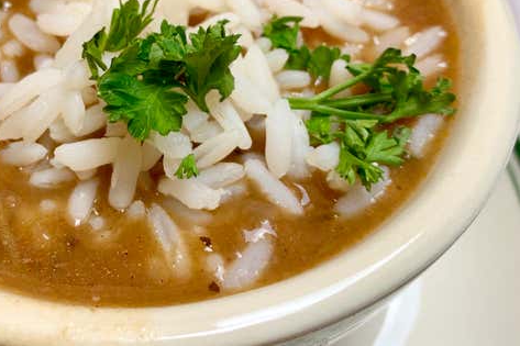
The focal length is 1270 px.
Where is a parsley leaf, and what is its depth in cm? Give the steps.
Position in the image: (384, 92)
Endpoints: (289, 101), (450, 86)
Size in the image = √((450 − 289)² + (101 − 86)²) = 162 px
True size ≈ 2.3 cm
Distance = focal length × true size ÷ size in the image = 1270 × 2.3 ÷ 162 = 18.0 cm
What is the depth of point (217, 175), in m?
0.174
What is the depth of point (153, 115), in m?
0.167
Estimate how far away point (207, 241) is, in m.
0.172
